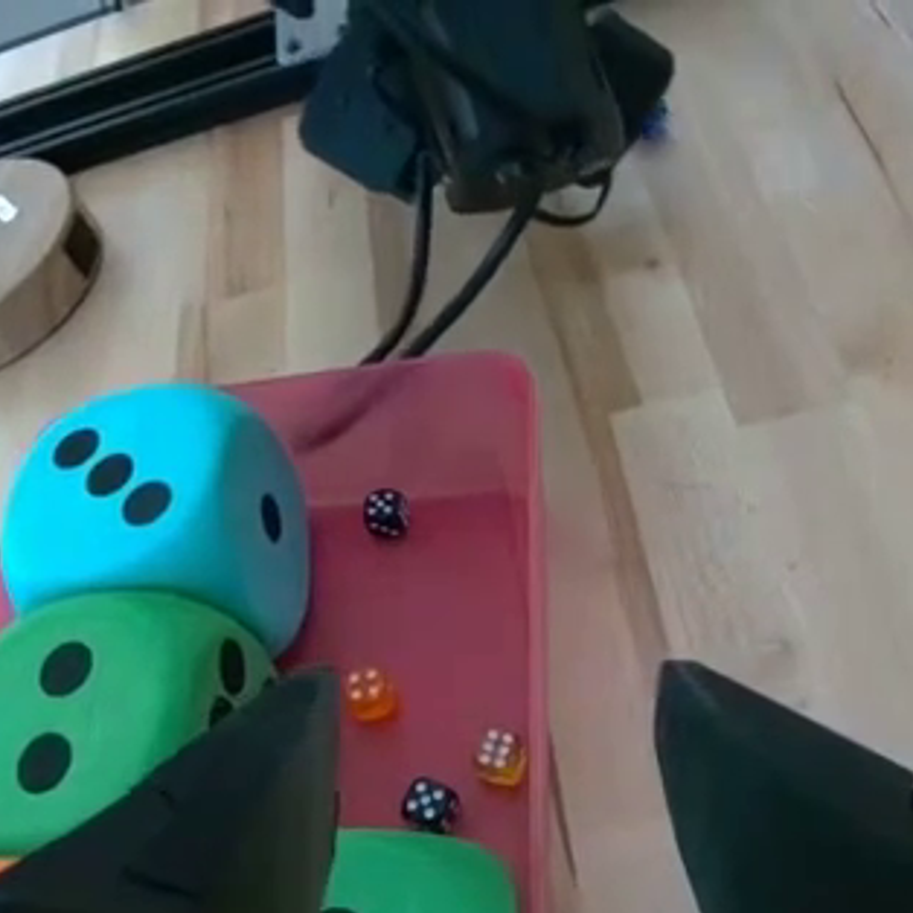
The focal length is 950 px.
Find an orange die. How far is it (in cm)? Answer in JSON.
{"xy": [504, 751], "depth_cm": 29.5}
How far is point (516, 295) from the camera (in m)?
0.41
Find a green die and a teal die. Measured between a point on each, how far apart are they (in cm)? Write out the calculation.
Green die: pixel (109, 678), depth ≈ 26.0 cm
Teal die: pixel (155, 498), depth ≈ 28.9 cm
Gap across the image ≈ 5.1 cm
Depth gap = 28.9 - 26.0 = 2.9 cm
Total distance = sqrt(gap across the image^2 + depth gap^2) = sqrt(5.1^2 + 2.9^2) = 5.9 cm
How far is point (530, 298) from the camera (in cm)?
40.9
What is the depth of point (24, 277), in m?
0.47
